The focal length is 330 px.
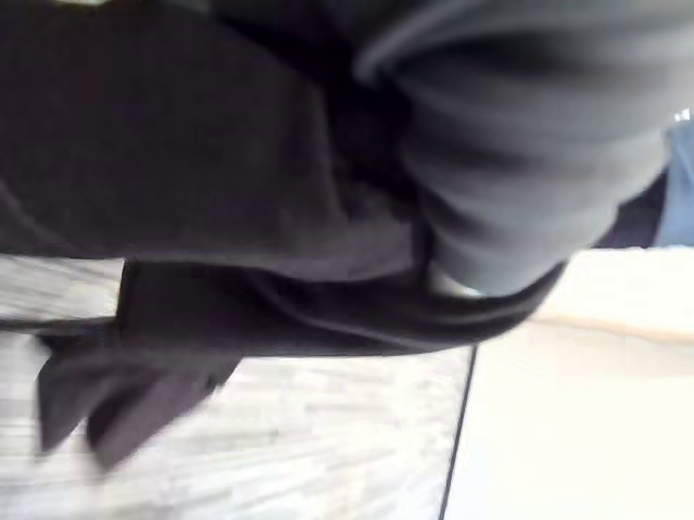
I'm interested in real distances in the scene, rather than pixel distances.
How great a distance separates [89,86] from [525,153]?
10.4cm

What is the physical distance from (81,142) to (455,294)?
9.6 centimetres

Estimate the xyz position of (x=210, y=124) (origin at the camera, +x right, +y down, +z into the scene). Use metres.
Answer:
(-0.032, -0.032, 0.079)

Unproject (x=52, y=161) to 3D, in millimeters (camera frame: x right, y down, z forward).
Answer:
(-67, -23, 78)

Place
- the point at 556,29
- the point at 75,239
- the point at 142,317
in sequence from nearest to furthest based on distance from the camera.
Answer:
the point at 556,29 → the point at 75,239 → the point at 142,317

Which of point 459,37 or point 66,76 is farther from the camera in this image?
point 66,76

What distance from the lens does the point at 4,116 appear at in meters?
0.073

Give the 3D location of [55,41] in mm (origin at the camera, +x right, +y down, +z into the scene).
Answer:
(-72, -54, 85)

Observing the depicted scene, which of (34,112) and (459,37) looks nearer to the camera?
(459,37)

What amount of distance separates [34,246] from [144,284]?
44 millimetres

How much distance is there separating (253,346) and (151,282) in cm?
5.0

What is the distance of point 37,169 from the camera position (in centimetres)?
7.7

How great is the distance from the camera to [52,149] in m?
0.079

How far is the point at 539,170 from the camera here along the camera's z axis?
60mm

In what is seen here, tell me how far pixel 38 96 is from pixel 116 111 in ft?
0.065

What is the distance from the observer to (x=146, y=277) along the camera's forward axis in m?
0.116

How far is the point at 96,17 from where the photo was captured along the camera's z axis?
0.083 m

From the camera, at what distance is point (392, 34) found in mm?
51

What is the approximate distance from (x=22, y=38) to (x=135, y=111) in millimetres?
26

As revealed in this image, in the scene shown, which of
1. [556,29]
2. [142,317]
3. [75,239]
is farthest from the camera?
[142,317]

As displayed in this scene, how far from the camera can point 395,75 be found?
56mm

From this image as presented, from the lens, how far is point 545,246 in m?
0.065

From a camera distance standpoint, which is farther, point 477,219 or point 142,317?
point 142,317
